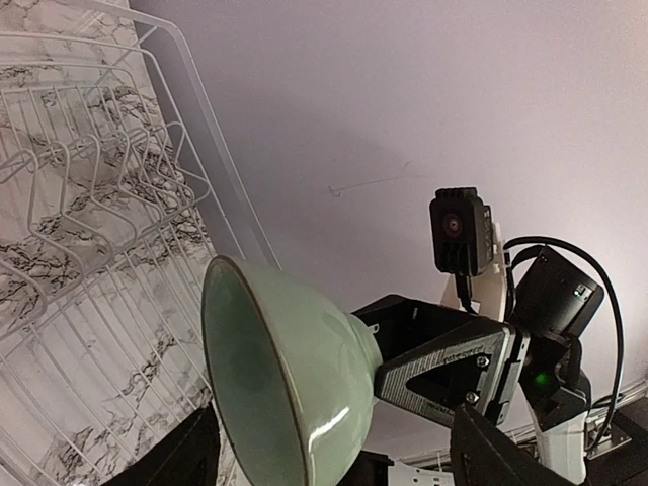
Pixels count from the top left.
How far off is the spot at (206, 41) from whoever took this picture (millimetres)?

It's 411 mm away.

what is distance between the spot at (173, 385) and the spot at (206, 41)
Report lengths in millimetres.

Estimated: 452 mm.

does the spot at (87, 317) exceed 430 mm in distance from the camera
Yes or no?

no

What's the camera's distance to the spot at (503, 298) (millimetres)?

Roughly 198 mm.

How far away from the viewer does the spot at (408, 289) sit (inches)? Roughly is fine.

Roughly 19 in.

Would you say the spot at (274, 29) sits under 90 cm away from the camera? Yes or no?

yes

